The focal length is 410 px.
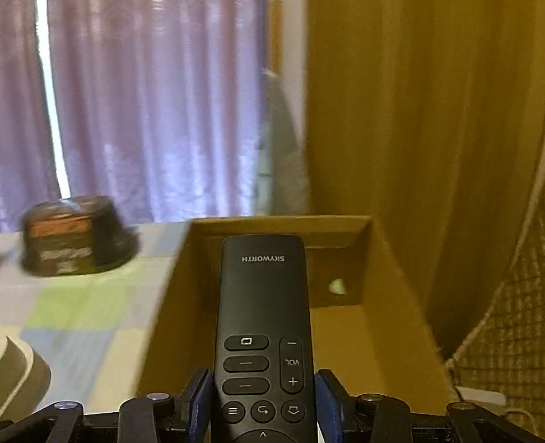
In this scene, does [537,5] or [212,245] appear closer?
[212,245]

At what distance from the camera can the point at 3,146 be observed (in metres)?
1.41

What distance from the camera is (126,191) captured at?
157.9 centimetres

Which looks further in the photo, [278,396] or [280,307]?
[280,307]

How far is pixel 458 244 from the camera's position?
82.0cm

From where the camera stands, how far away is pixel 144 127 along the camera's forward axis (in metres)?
1.50

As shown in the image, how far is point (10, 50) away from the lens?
125.7 cm

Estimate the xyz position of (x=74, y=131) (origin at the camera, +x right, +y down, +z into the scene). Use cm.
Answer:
(-74.9, -36.4, 145.7)

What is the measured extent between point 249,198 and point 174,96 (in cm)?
48.0

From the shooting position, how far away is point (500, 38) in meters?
0.63

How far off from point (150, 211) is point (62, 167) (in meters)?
0.40

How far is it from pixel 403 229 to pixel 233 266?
675 mm

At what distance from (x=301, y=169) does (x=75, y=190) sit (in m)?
1.25

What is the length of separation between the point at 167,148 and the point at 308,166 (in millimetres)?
948

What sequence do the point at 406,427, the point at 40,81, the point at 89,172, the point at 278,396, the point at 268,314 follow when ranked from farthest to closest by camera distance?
1. the point at 89,172
2. the point at 40,81
3. the point at 268,314
4. the point at 278,396
5. the point at 406,427

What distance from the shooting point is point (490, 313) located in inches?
30.85

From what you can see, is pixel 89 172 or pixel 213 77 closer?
pixel 213 77

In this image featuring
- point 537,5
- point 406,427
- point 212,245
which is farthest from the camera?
point 537,5

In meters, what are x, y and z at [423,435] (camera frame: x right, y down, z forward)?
(0.034, 0.047, 0.081)

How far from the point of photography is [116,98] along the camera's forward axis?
4.704 ft

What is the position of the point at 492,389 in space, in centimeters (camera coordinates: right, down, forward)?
(46.0, 33.0, 73.0)

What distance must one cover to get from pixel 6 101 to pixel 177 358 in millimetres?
1484

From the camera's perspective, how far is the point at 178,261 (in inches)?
15.78
